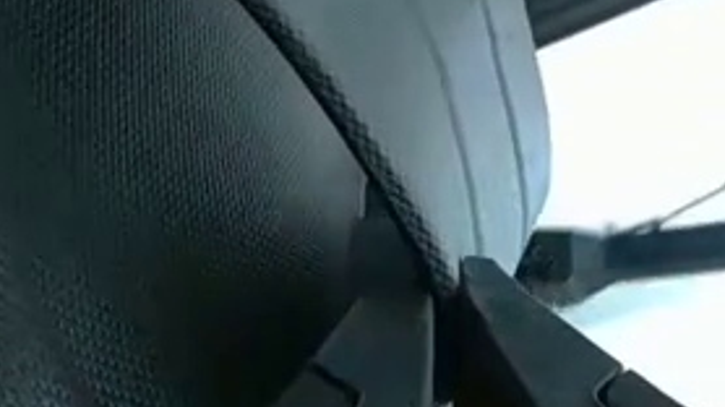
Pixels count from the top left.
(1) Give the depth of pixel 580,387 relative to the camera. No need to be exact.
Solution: Approximately 0.07 meters.
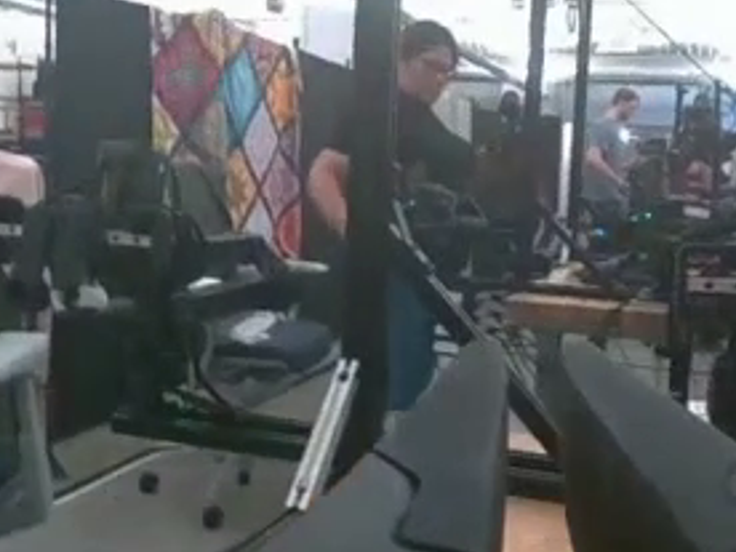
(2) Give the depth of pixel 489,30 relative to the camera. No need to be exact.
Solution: Approximately 5.35 meters.
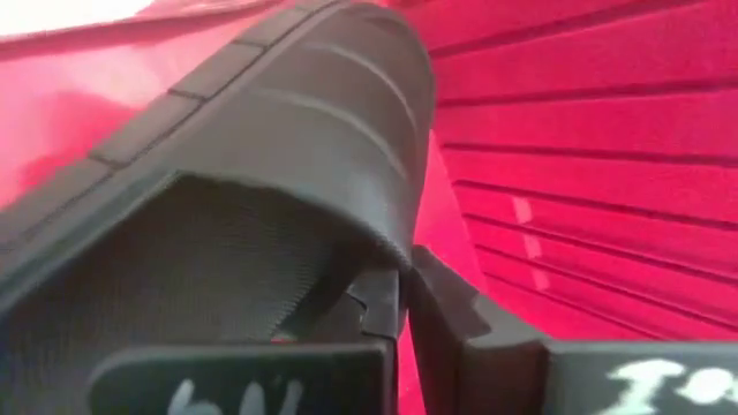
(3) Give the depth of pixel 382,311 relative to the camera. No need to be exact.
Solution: Approximately 0.07 meters.
